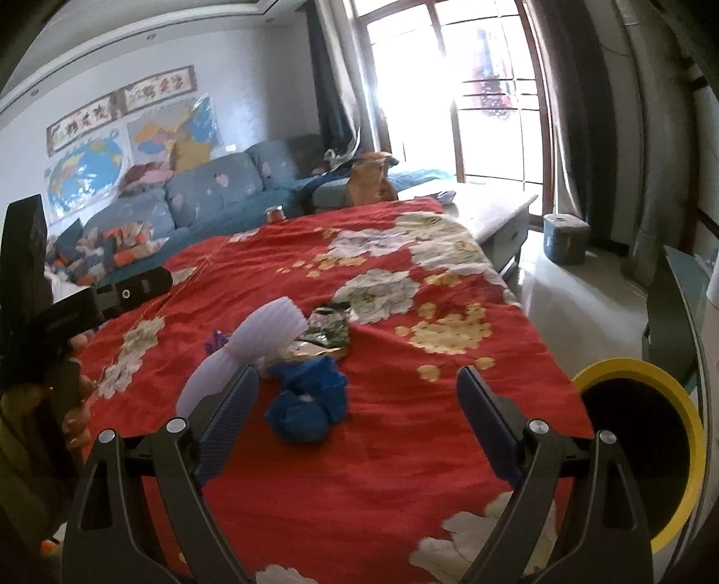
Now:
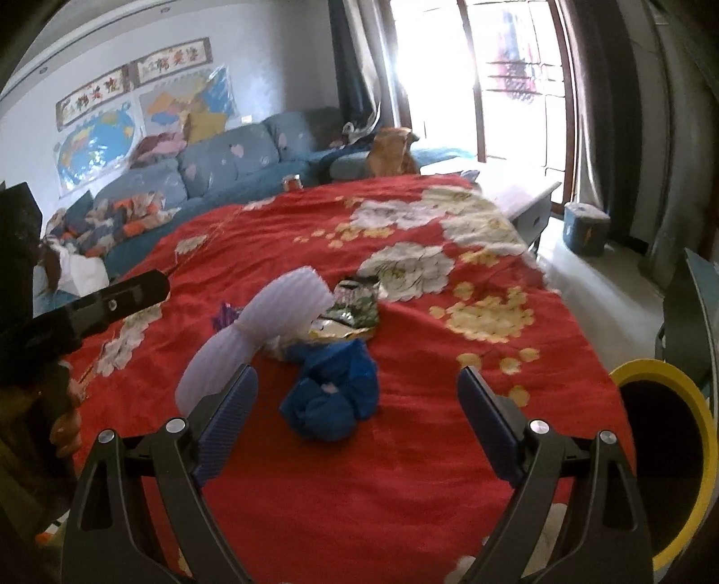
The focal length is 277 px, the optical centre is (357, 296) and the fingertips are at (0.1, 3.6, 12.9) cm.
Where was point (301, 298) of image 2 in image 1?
[279, 324]
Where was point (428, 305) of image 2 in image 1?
[394, 325]
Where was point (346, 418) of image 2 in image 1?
[320, 423]
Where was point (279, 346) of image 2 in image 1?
[264, 365]
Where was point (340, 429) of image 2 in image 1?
[315, 432]
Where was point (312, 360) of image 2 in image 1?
[289, 375]
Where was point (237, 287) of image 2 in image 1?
[225, 316]
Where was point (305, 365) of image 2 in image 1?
[285, 380]
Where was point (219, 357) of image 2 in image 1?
[212, 376]
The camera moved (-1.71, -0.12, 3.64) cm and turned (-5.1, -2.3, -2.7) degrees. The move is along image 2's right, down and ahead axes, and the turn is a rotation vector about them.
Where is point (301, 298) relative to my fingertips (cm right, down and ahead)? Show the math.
Same point in image 1: (279, 324)
Lens distortion: too large to triangulate
Estimated depth: about 19.5 cm
Right of the camera = (x - centre x) * depth / focal length = (301 - 357) * 19.5 / 277 = -3.9 cm
Down from the camera = (y - centre y) * depth / focal length = (298 - 296) * 19.5 / 277 = 0.1 cm
From the fingertips = (right, down, depth) - fingertips = (-3.9, 0.1, 19.5) - (0.1, 3.6, 12.9) = (-4.0, -3.5, 6.6) cm
Between the fingers? no
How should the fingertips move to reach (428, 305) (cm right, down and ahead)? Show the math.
Same point in image 1: (394, 325)
Lens distortion: small
With the camera's turn undone = (394, 325) rotated by (5.1, 2.3, 2.7) degrees = (404, 302)
Disparity in x = 404 - 428 = -24 px
Pixels from centre = 404 - 357 = 47 px
Depth = (focal length * move right - pixels from centre * move ahead) / disparity = (277 * (-1.71) - 47 * 3.64) / (-24) = (-473.67 - 171.08) / (-24) = -644.75 / (-24) = 26.9 cm
Right of the camera: about 7.1 cm
Down from the camera: about 1.0 cm
From the fingertips = (right, down, depth) - fingertips = (7.1, 1.0, 26.9) - (0.1, 3.6, 12.9) = (7.0, -2.6, 14.0) cm
Between the fingers? no
